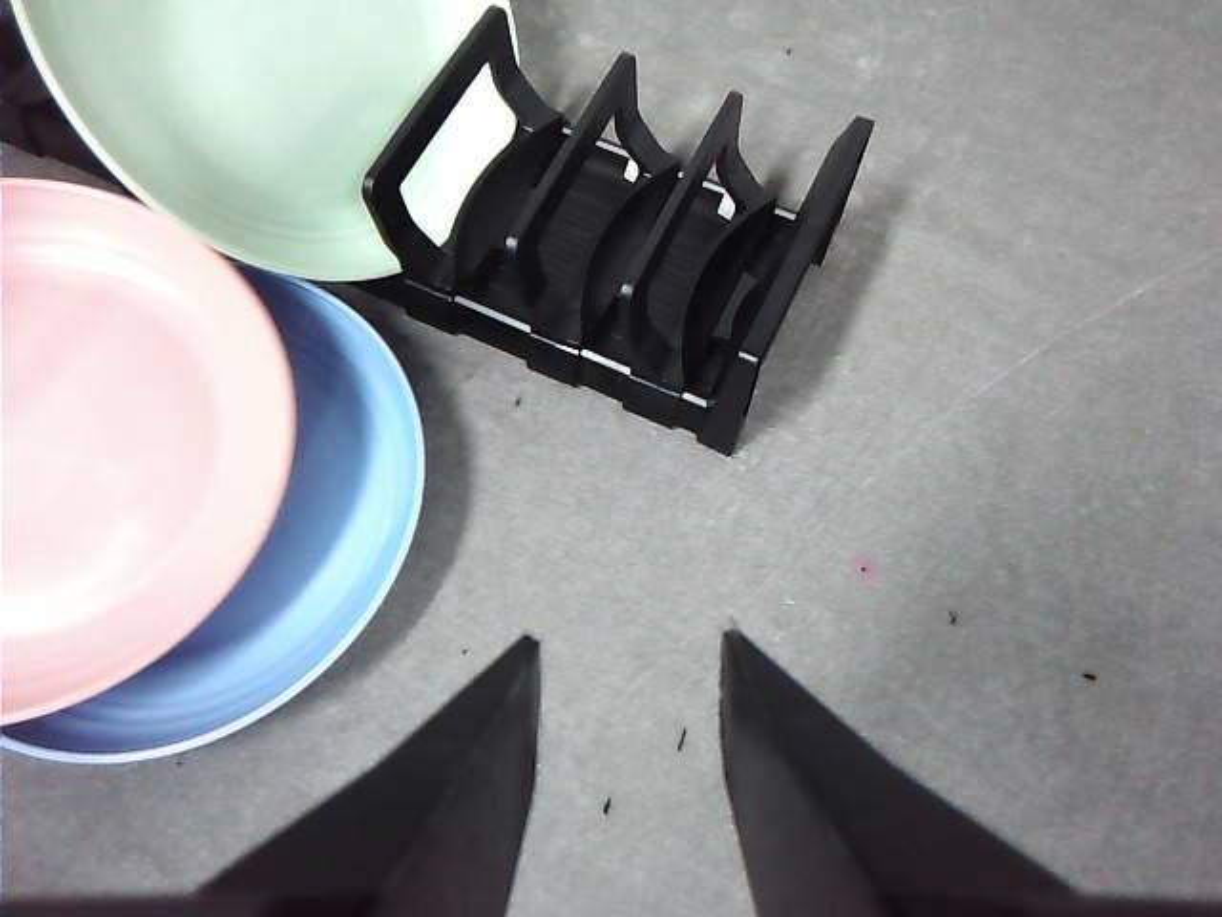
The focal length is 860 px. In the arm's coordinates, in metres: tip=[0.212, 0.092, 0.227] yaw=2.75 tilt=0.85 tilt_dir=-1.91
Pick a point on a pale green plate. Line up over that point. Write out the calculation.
Pale green plate: pixel (231, 115)
Spot straight below the gripper: (651, 806)
Gap right in the picture ~ -0.164 m
Gap up in the picture ~ 0.243 m
Picture right, in the arm's axes = (cos(yaw), sin(yaw)) = (cos(2.75), sin(2.75)) = (-0.924, 0.382)
Picture up, in the arm's axes = (-sin(yaw), cos(yaw)) = (-0.382, -0.924)
Move = gap right * picture right + gap up * picture up = -0.164 * (-0.924, 0.382) + 0.243 * (-0.382, -0.924) = (0.059, -0.287) m
New position = tip + move = (0.212, 0.092) + (0.059, -0.287) = (0.271, -0.195) m
Distance to move = sqrt(0.059**2 + (-0.287)**2) = 0.293 m
Lined up already (within 0.02 m)? 0.293 >= 0.02, so no
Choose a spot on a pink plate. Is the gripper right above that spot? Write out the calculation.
Pink plate: pixel (115, 440)
Spot straight below the gripper: (651, 806)
Gap right in the picture ~ -0.218 m
Gap up in the picture ~ 0.134 m
Picture right, in the arm's axes = (cos(yaw), sin(yaw)) = (cos(2.75), sin(2.75)) = (-0.924, 0.382)
Picture up, in the arm's axes = (-sin(yaw), cos(yaw)) = (-0.382, -0.924)
Move = gap right * picture right + gap up * picture up = -0.218 * (-0.924, 0.382) + 0.134 * (-0.382, -0.924) = (0.150, -0.207) m
New position = tip + move = (0.212, 0.092) + (0.150, -0.207) = (0.362, -0.115) m
Distance to move = sqrt(0.150**2 + (-0.207)**2) = 0.256 m
Lined up (within 0.02 m)? 0.256 >= 0.02, so no
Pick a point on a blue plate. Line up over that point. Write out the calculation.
Blue plate: pixel (346, 497)
Spot straight below the gripper: (651, 806)
Gap right in the picture ~ -0.122 m
Gap up in the picture ~ 0.112 m
Picture right, in the arm's axes = (cos(yaw), sin(yaw)) = (cos(2.75), sin(2.75)) = (-0.924, 0.382)
Picture up, in the arm's axes = (-sin(yaw), cos(yaw)) = (-0.382, -0.924)
Move = gap right * picture right + gap up * picture up = -0.122 * (-0.924, 0.382) + 0.112 * (-0.382, -0.924) = (0.070, -0.150) m
New position = tip + move = (0.212, 0.092) + (0.070, -0.150) = (0.282, -0.058) m
Distance to move = sqrt(0.070**2 + (-0.150)**2) = 0.166 m
Lined up already (within 0.02 m)? 0.166 >= 0.02, so no
